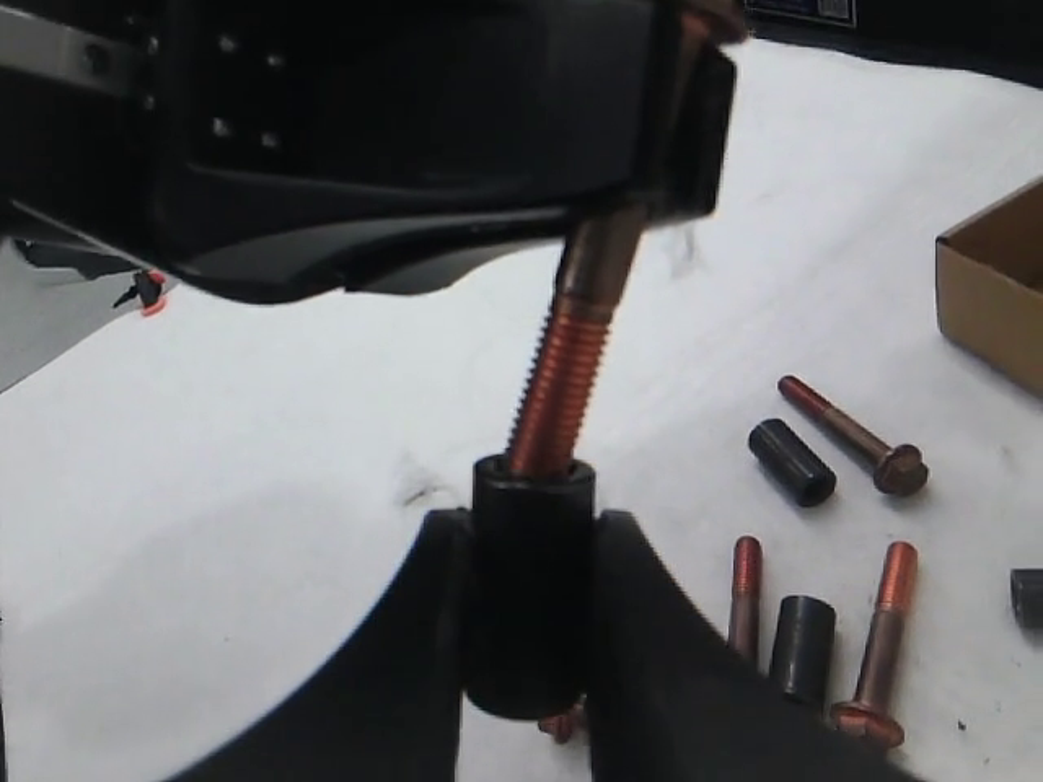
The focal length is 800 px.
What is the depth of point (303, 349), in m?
0.494
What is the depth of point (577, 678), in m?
0.107
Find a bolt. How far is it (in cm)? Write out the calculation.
Position in the image: (563, 372)
Edge pixels: (529, 478), (613, 212)
Size in the image = sqrt((613 - 529)**2 + (478 - 212)**2) = 279 px
Physical size ~ 3.7 cm
Depth = focal length * physical size / size in the image = 800 * 3.7 / 279 = 10.6 cm
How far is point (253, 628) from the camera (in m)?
0.350
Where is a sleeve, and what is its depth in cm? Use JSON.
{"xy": [530, 606], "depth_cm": 10.4}
